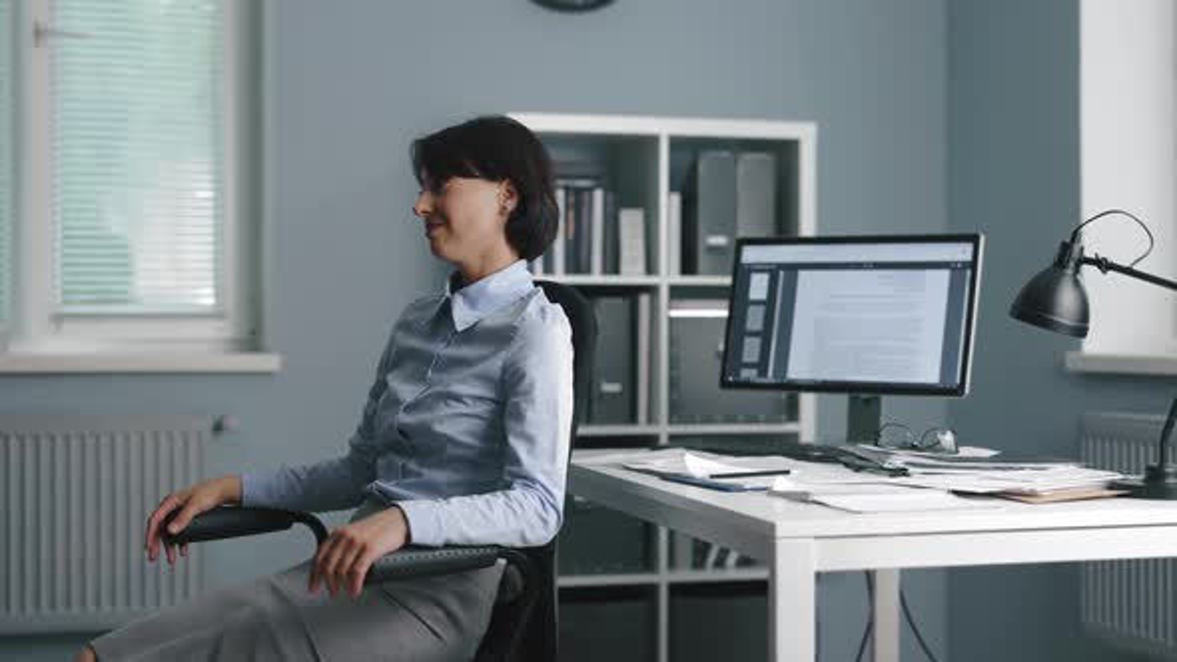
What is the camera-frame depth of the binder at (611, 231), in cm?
344.5
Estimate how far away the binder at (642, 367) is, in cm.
337.7
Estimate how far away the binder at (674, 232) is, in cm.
343.6
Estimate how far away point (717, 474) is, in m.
2.234
